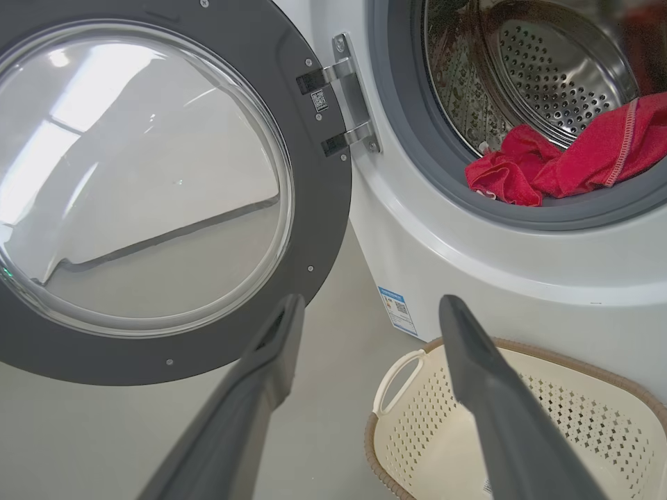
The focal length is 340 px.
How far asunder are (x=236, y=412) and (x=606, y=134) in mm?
365

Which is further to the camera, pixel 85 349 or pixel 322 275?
pixel 322 275

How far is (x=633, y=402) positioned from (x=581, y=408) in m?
0.060

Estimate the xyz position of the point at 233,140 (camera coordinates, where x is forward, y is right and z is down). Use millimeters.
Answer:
(360, -103, -113)

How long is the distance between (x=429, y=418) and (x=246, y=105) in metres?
0.437

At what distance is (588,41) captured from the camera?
43.3cm

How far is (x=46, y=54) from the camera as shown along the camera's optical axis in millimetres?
290

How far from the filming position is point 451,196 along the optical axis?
37.8 cm

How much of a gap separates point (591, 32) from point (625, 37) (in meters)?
0.043

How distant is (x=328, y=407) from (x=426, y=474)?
196 mm

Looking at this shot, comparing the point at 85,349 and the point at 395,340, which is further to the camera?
the point at 395,340

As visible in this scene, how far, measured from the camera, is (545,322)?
352 millimetres

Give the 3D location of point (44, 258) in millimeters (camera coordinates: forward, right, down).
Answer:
(338, -276, 8)

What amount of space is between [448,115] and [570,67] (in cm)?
24.2

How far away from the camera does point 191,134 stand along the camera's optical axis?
0.347 meters

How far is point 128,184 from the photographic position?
34.7cm

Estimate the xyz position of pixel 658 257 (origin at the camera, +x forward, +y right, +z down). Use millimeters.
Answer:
(246, 261, 6)

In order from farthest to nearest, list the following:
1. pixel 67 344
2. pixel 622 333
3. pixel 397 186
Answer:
pixel 397 186, pixel 67 344, pixel 622 333

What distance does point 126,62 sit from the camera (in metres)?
0.311

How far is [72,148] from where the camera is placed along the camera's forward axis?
32.0 centimetres

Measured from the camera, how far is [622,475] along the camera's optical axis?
1.067ft

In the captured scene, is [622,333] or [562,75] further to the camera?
[562,75]

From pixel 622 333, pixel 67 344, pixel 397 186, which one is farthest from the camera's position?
pixel 397 186
